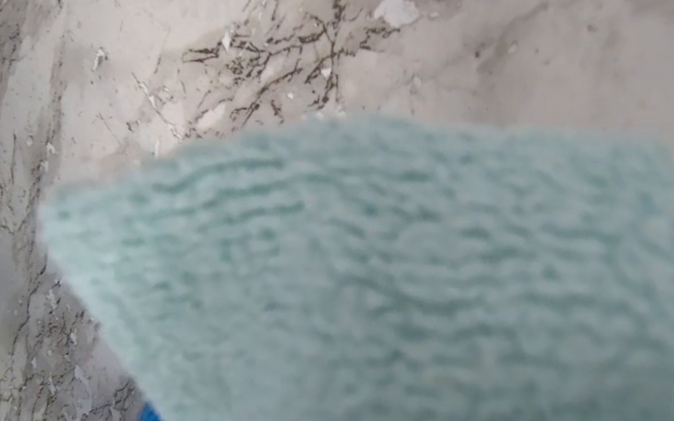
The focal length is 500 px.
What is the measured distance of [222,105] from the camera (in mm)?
200

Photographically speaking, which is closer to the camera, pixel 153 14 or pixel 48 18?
pixel 153 14

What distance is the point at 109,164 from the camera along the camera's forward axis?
0.24 metres

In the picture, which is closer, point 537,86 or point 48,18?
point 537,86

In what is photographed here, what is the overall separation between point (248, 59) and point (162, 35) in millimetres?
48

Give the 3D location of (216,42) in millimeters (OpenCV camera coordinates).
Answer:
(-46, -60, 198)

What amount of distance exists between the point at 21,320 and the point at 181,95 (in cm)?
18.2

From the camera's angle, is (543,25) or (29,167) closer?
(543,25)

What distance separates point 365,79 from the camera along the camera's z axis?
16.6 cm

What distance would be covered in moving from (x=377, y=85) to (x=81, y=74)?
16.1 cm

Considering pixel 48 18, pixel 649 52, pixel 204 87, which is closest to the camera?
pixel 649 52

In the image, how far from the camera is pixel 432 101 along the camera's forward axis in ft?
0.51

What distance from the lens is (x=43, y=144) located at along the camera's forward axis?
0.877 feet

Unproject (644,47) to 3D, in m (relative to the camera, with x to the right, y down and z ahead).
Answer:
(0.077, -0.038, 0.124)

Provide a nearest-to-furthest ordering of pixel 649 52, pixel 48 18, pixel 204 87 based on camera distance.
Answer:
pixel 649 52 → pixel 204 87 → pixel 48 18

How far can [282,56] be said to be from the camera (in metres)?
0.18

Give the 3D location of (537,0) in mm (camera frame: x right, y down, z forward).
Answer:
(55, -53, 137)

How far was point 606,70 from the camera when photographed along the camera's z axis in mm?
129

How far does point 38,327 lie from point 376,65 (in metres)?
0.25

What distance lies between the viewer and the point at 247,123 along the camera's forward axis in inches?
7.62

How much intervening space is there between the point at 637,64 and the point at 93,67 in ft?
0.73

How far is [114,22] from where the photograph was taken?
23.0 cm

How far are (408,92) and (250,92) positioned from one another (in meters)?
0.07
